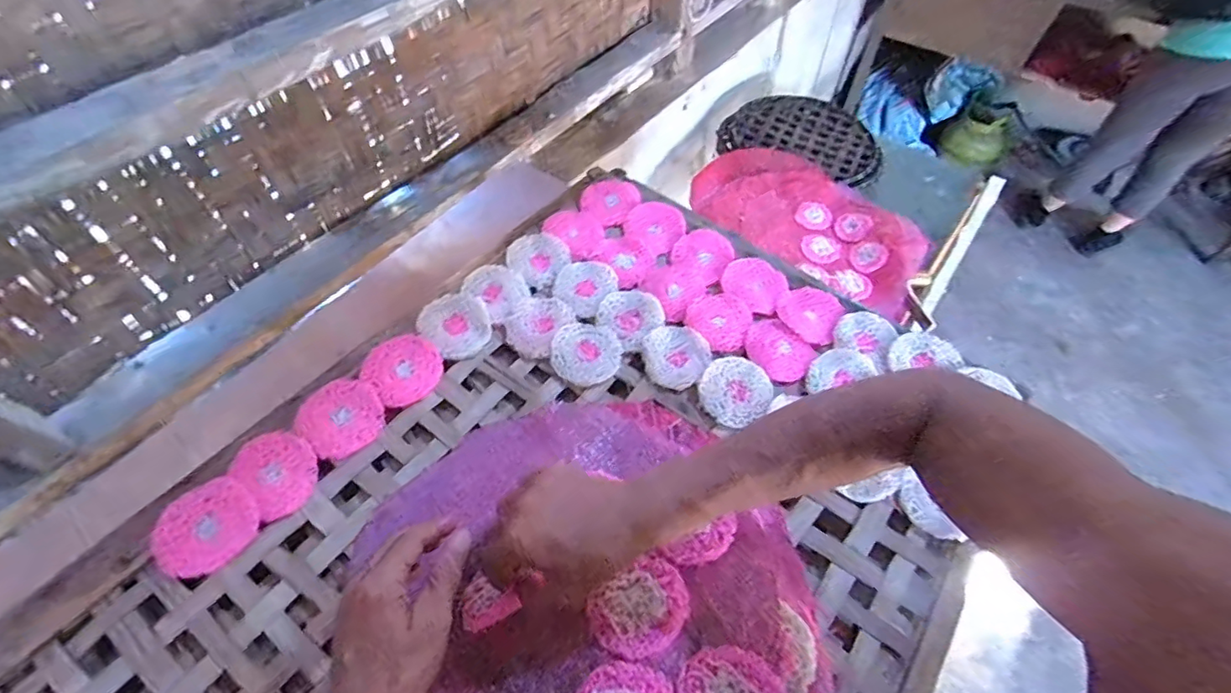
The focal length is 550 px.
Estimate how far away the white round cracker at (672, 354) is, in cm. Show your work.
Opposite edges: (642, 358), (713, 358)
Real size ≈ 7.9 cm
Size in the image = 713 - 642 = 71 px
Depth = focal length * real size / size in the image = 550 * 7.9 / 71 = 61.2 cm
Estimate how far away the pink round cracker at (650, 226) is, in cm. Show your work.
Opposite edges: (631, 209), (677, 240)
Real size ≈ 7.2 cm
Size in the image = sqrt((677 - 631)^2 + (240 - 209)^2) = 55 px
Depth = focal length * real size / size in the image = 550 * 7.2 / 55 = 72.0 cm
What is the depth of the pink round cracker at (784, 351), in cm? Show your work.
Opposite edges: (747, 330), (805, 375)
Real size ≈ 8.3 cm
Size in the image = sqrt((805 - 747)^2 + (375 - 330)^2) = 73 px
Depth = focal length * real size / size in the image = 550 * 8.3 / 73 = 62.5 cm
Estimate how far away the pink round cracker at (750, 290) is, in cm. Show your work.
Opposite edges: (727, 264), (778, 300)
Real size ≈ 7.6 cm
Size in the image = sqrt((778 - 727)^2 + (300 - 264)^2) = 62 px
Depth = focal length * real size / size in the image = 550 * 7.6 / 62 = 67.4 cm
